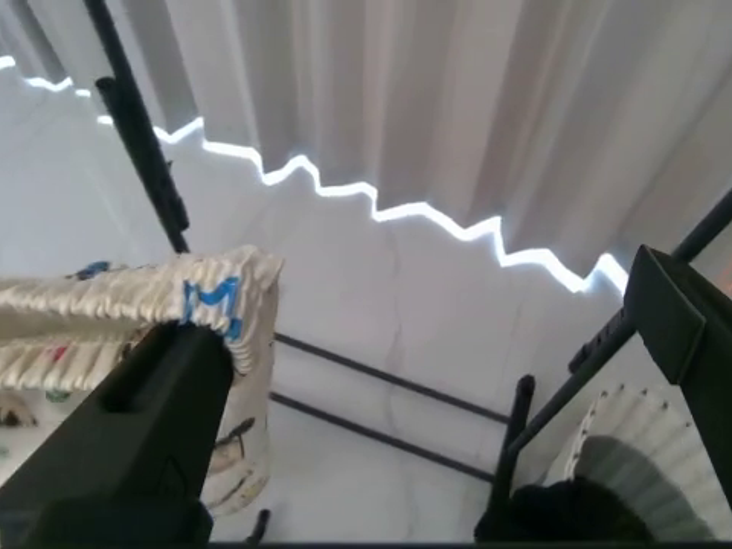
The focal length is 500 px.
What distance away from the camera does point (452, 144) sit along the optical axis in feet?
3.88

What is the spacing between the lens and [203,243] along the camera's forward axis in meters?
1.30

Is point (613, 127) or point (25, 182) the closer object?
point (613, 127)

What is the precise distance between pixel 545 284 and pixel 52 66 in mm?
1565

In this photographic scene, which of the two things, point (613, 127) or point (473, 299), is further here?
point (473, 299)

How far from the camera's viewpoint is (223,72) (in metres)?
1.28

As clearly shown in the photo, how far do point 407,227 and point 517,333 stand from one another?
1.330ft

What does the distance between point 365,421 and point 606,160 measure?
788mm

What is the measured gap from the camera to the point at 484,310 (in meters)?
1.23

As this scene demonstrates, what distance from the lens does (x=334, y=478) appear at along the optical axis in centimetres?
103.7

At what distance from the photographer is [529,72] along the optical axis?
95.7cm

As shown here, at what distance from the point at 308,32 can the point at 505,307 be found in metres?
0.80

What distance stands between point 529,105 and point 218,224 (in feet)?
2.74

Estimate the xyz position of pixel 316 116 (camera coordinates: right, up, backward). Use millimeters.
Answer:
(-124, 403, -1262)

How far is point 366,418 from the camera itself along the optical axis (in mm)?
1100

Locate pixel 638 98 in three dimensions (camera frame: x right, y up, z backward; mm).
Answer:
(525, 340, -893)

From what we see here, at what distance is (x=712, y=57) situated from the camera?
78.3cm

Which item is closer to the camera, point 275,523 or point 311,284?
point 275,523

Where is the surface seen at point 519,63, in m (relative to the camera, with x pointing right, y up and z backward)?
(0.308, 0.424, -0.951)

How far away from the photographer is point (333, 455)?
106.1 centimetres

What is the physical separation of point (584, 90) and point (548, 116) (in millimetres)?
98
